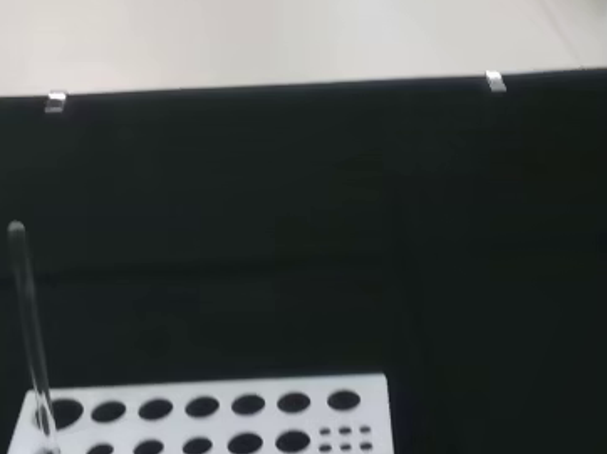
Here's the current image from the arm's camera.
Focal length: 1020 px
In camera coordinates, the spot at column 109, row 98 has a depth of 117.7 centimeters.
In camera coordinates, the spot at column 126, row 17 has a depth of 317.5 centimeters.
In camera coordinates, the spot at column 114, row 201 has a depth of 100.3 centimeters.
In camera coordinates, the spot at column 81, row 66 has a depth of 291.0 centimeters.
In camera coordinates, the spot at column 243, row 449 has a depth of 63.9 centimeters.
In camera coordinates, the spot at column 255, row 211 has a depth of 98.5 centimeters.
The z-distance from the camera to the spot at column 31, row 10 is 321.5 centimeters.
The distance separating the spot at column 243, row 449 and the spot at column 81, row 66 is roughly 241.7 centimeters.
